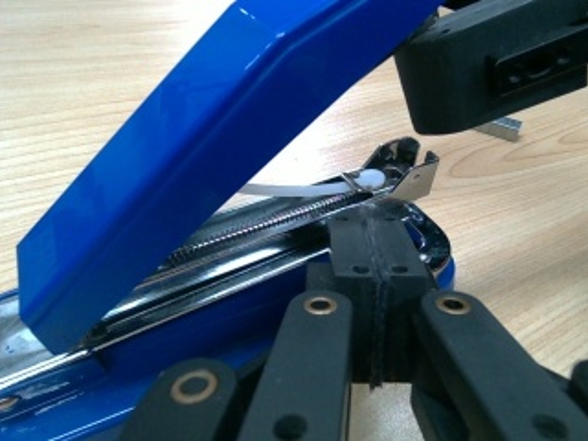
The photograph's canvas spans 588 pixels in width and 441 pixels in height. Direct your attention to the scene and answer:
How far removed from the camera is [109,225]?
7.7 centimetres

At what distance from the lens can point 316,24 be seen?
0.070m

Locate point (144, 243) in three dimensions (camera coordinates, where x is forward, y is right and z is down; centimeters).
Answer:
(8.0, -2.9, 0.5)

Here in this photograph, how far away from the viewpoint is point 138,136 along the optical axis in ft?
0.268

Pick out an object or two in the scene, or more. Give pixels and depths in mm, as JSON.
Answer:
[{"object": "bright metal staple channel", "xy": [298, 225], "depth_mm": 97}, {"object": "stapler", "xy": [206, 184], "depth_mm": 78}]

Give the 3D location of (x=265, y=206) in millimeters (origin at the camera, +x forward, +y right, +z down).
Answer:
(101, -7, -3)

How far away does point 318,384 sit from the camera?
5.1 centimetres

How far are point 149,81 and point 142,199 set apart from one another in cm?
19.6

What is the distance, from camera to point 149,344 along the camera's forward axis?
81mm

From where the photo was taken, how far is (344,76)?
0.250 feet

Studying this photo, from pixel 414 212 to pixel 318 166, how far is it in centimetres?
7.7

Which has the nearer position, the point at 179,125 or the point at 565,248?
the point at 179,125

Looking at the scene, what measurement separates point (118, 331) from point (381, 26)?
0.276 feet

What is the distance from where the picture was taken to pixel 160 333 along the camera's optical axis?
0.081m

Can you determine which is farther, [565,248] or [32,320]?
[565,248]

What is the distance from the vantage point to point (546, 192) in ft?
0.579

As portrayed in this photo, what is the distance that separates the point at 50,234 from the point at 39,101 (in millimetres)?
179

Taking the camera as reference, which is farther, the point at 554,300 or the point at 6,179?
the point at 6,179
